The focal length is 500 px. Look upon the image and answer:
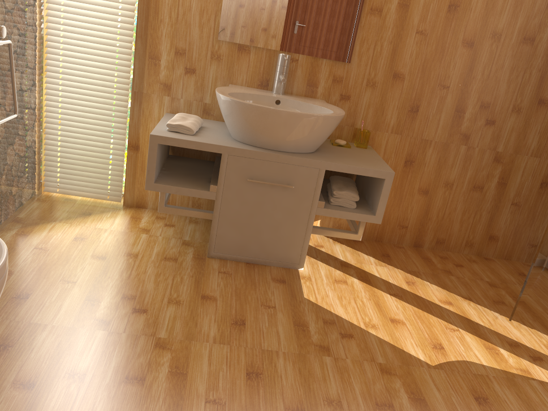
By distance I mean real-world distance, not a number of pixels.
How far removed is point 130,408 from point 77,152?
5.49 ft

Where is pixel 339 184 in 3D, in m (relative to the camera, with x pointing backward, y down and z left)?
(-2.53, -0.11, -0.33)

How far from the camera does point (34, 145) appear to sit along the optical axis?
260 centimetres

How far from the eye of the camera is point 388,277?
2607 millimetres

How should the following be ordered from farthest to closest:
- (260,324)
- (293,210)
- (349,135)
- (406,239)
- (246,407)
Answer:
(406,239), (349,135), (293,210), (260,324), (246,407)

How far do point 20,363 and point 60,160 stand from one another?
1440mm

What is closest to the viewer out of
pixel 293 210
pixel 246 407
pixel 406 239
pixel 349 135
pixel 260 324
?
pixel 246 407

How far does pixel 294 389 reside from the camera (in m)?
1.69

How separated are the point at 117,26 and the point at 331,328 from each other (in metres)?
1.80

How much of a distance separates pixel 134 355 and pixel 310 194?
1085 millimetres

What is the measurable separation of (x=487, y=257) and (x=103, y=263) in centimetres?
226

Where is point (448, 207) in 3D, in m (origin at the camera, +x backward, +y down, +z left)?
(-2.97, 0.01, -1.03)

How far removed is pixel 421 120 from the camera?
277 centimetres

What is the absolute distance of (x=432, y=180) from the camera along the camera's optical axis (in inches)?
114

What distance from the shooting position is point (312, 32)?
2572 mm

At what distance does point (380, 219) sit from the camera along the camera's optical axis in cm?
243

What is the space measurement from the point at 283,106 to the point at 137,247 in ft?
3.34

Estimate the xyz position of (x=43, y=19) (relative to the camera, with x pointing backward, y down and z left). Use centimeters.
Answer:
(-249, -92, 114)

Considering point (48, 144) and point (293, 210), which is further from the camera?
point (48, 144)

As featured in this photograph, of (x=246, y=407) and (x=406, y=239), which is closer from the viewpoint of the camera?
(x=246, y=407)

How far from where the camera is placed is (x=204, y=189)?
2345 millimetres

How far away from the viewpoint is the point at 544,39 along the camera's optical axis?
265cm
